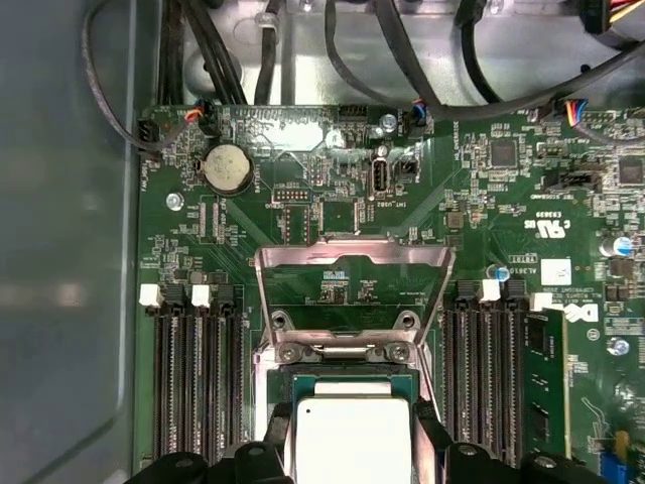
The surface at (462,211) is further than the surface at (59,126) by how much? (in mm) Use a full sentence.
The depth of the surface at (462,211) minus the depth of the surface at (59,126) comes out to 49 millimetres.
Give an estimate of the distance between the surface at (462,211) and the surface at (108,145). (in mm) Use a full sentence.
The direct distance between the surface at (462,211) and the surface at (108,145) works out to 150 millimetres.
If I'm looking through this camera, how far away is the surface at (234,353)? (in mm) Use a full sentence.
From the lens, the surface at (234,353) is about 170 millimetres away.
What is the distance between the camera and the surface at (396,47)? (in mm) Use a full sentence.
From the look of it, the surface at (396,47) is 127 millimetres from the camera.
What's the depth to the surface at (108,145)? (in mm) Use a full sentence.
The distance between the lens and the surface at (108,145) is 157 millimetres.
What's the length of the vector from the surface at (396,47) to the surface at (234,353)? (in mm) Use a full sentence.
In the real scene, the surface at (396,47) and the surface at (234,353) are separated by 132 millimetres, point to point.
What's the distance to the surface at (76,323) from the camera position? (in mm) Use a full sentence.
The z-distance from the camera to the surface at (76,323) is 136 millimetres.
